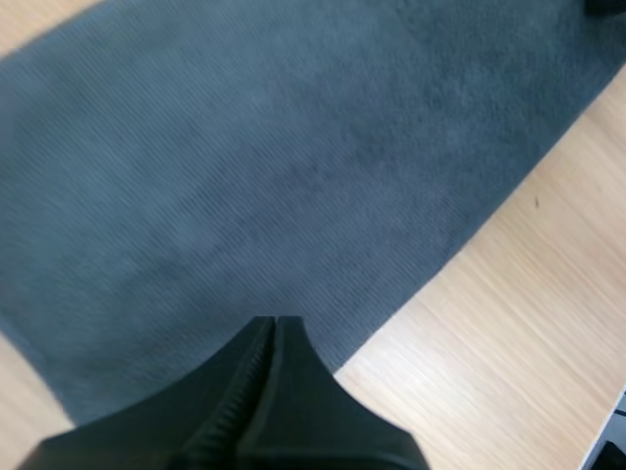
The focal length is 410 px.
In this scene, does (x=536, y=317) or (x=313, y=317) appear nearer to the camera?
(x=313, y=317)

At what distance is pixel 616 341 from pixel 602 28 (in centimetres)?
17.8

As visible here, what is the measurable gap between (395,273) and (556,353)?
9.9 centimetres

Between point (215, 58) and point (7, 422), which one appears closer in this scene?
point (7, 422)

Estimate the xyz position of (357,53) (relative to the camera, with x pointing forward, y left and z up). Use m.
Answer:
(0.207, -0.023, 0.093)

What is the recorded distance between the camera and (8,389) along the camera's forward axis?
15.8 centimetres

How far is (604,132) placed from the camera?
0.771ft

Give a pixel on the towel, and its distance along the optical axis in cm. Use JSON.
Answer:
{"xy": [294, 159], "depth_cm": 19.2}

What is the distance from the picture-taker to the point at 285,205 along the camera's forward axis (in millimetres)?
189

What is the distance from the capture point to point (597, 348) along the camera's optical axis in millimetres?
215

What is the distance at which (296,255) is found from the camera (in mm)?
187

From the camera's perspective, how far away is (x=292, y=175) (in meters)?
0.191

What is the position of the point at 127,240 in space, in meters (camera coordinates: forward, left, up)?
(0.172, 0.078, -0.002)

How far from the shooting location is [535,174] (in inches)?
8.70

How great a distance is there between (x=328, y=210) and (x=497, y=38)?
136 mm

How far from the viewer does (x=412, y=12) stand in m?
0.212

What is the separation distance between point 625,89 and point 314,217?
21.4 centimetres

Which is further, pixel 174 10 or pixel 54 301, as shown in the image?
pixel 174 10
